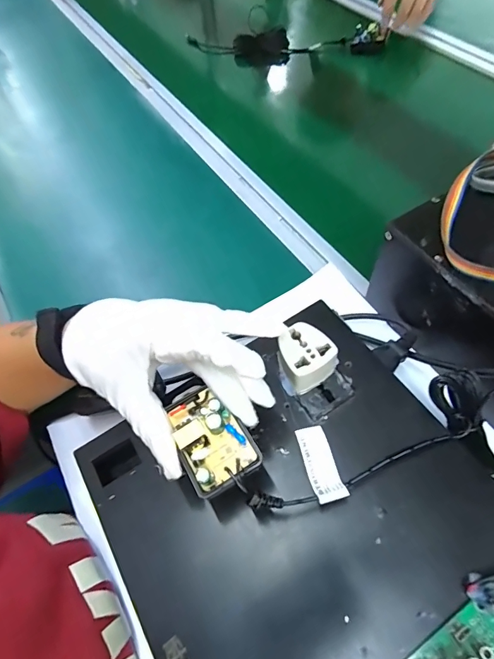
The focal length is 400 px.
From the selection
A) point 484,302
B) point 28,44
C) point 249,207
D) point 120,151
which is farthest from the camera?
point 28,44

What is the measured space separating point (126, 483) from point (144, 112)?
1.810 feet

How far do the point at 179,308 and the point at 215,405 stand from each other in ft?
0.224

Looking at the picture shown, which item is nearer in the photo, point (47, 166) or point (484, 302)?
point (484, 302)

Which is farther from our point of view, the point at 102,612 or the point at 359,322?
the point at 359,322

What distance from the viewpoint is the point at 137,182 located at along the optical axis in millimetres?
573

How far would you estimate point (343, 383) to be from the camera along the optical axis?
0.979ft

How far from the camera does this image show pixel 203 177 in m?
0.538

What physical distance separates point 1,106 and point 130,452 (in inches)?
28.27

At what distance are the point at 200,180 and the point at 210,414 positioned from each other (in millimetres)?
400

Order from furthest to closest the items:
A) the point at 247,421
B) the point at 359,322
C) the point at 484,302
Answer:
the point at 359,322
the point at 484,302
the point at 247,421

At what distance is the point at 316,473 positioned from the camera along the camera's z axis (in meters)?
0.249

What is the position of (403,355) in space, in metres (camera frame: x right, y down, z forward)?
(0.128, 0.021, 0.331)

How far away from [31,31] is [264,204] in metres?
0.704

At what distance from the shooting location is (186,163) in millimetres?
555

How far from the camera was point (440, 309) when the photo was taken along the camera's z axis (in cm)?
32.5

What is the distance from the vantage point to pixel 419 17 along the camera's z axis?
606 mm

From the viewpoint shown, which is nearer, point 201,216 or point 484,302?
point 484,302

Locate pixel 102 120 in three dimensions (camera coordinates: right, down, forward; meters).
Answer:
(-0.227, -0.330, 0.631)

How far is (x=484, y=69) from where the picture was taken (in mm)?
633

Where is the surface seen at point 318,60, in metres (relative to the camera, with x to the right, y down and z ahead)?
(0.130, -0.488, 0.723)

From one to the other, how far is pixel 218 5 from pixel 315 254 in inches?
38.79

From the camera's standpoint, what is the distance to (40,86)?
0.699 metres
